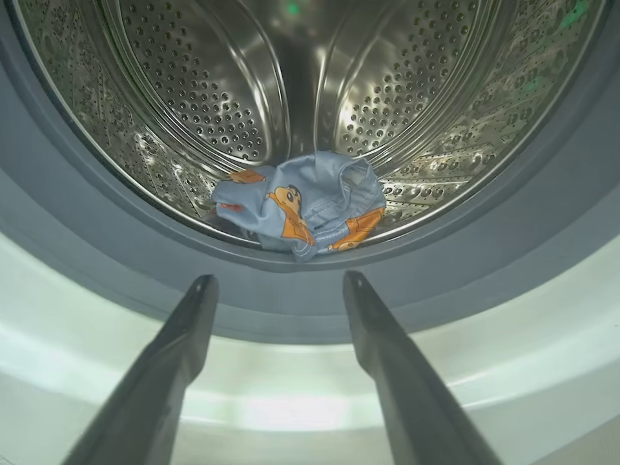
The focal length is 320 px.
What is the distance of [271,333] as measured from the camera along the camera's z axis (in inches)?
7.36

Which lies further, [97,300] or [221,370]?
[221,370]

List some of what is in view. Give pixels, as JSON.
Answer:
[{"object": "drum", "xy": [186, 84]}]

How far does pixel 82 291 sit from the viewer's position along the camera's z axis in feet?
0.49

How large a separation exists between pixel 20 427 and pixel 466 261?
319 millimetres

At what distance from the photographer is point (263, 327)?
0.18 metres

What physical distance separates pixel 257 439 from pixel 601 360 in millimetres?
228

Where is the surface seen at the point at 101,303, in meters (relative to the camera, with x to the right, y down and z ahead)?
(-0.108, 0.037, 0.155)

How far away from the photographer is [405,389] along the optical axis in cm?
6.9

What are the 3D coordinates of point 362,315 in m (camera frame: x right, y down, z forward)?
(0.014, 0.022, 0.087)

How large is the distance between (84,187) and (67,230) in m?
0.03

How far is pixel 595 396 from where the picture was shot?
0.729 ft

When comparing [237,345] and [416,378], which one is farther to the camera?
[237,345]

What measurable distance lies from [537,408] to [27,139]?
0.34 meters

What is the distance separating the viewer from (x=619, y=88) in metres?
0.14

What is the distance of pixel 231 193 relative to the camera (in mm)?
216

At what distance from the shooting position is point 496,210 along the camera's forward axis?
190mm

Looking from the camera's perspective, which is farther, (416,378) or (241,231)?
(241,231)
